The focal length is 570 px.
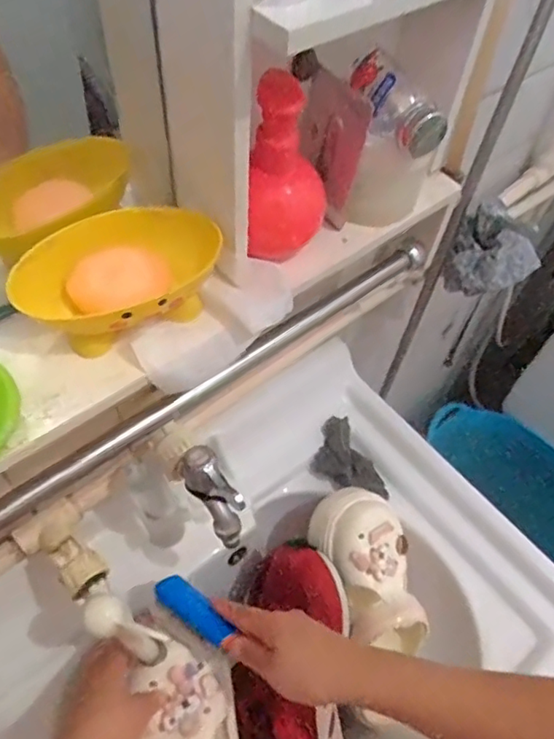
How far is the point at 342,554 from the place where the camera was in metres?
0.584

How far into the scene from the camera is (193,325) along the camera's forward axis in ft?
1.216

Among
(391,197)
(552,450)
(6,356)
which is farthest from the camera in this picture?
(552,450)

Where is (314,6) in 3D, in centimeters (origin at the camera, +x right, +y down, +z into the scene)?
(1.9, -17.9, 28.0)

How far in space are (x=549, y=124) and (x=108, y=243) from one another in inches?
26.48

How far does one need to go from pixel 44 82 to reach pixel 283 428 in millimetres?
535

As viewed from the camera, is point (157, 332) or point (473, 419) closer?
point (157, 332)

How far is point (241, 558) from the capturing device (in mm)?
652

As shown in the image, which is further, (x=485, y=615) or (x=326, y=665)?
(x=485, y=615)

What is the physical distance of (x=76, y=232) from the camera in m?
0.337

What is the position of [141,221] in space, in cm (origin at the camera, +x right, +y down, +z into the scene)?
(-8.4, -9.1, 35.1)

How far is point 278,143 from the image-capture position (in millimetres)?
355

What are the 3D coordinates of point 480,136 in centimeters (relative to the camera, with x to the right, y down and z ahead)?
(20.8, -23.8, 58.0)

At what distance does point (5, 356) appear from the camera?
355mm

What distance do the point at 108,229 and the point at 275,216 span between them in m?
0.111

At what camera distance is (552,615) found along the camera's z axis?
1.986 feet

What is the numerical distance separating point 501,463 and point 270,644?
105.1 centimetres

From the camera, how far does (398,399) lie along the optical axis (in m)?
1.421

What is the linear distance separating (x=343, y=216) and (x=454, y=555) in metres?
0.422

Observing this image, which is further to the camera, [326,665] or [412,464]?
[412,464]

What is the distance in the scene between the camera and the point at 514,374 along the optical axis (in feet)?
4.123

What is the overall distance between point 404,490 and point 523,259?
295mm

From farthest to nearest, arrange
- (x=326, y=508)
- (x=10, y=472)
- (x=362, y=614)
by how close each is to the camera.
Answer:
(x=326, y=508) > (x=362, y=614) > (x=10, y=472)
